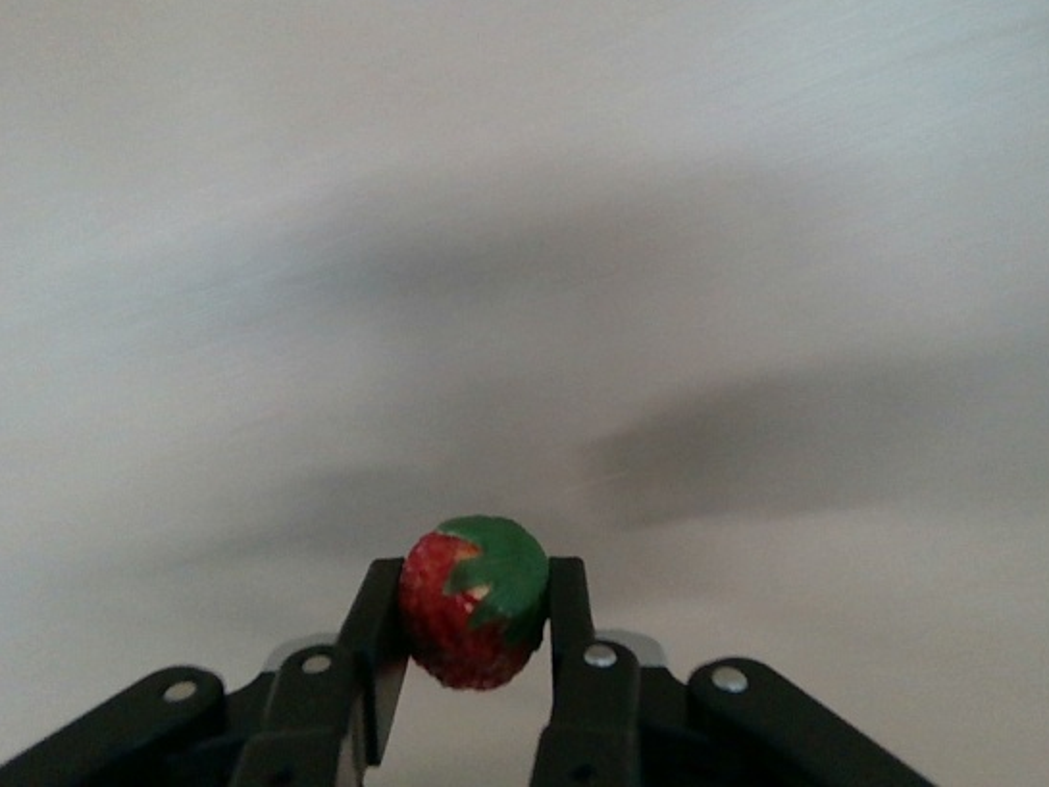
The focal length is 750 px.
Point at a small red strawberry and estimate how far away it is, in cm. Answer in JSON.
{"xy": [472, 585], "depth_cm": 13.5}
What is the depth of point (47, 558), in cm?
24.9
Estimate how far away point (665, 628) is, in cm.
20.6
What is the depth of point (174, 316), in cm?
21.6
